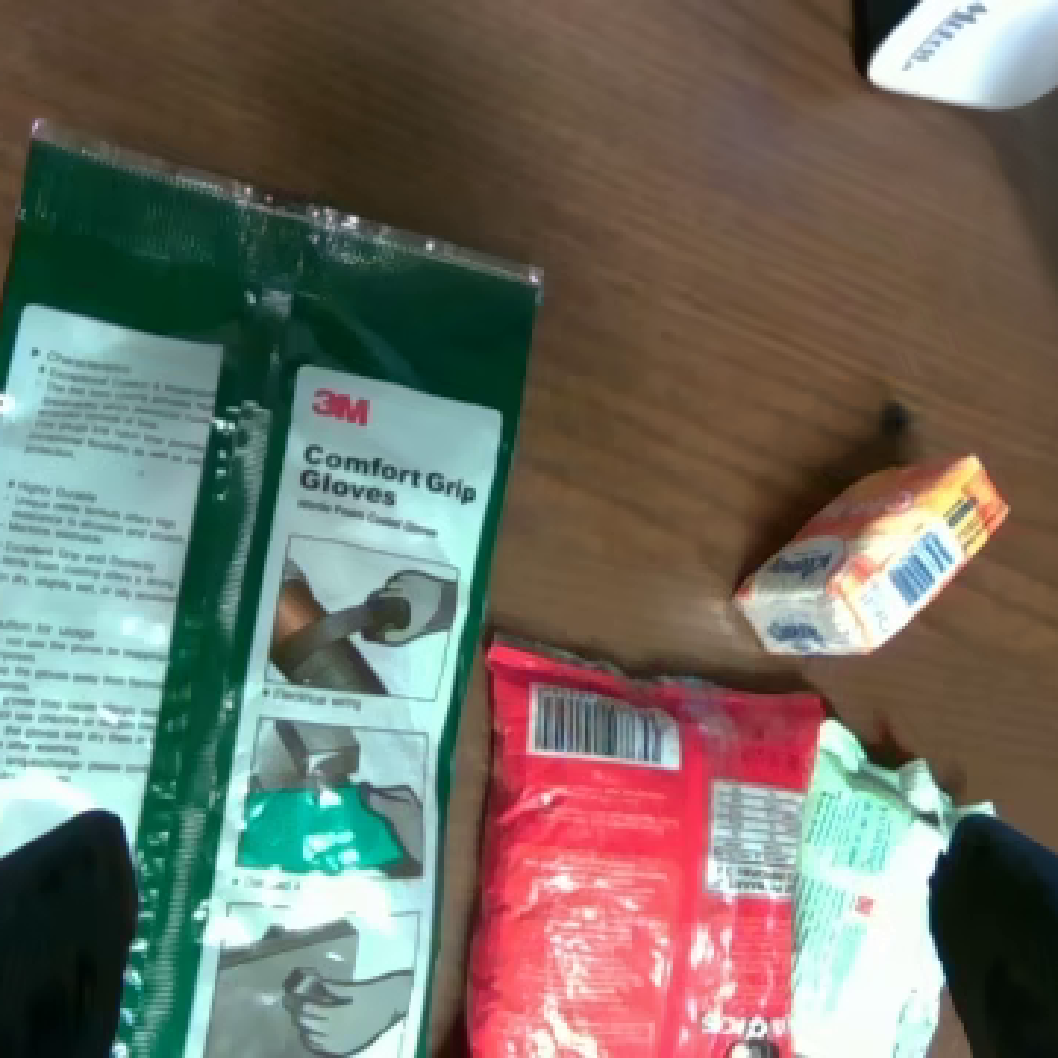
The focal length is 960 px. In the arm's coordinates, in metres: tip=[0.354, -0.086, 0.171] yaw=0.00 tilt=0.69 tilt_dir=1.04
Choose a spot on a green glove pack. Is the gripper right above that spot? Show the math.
Green glove pack: pixel (257, 377)
Spot straight below the gripper: (272, 735)
Error right in the image ~ -0.009 m
Error up in the image ~ 0.094 m
Image right, in the arm's axes = (cos(yaw), sin(yaw)) = (cos(0.00), sin(0.00)) = (1.000, 0.000)
Image up, in the arm's axes = (-sin(yaw), cos(yaw)) = (0.000, 1.000)
Move = error right * image right + error up * image up = -0.009 * (1.000, 0.000) + 0.094 * (0.000, 1.000) = (-0.009, 0.094) m
Target = tip + move = (0.354, -0.086) + (-0.009, 0.094) = (0.345, 0.008) m
Length of the move = sqrt((-0.009)**2 + 0.094**2) = 0.094 m
Lined up (within 0.02 m)? 0.094 >= 0.02, so no
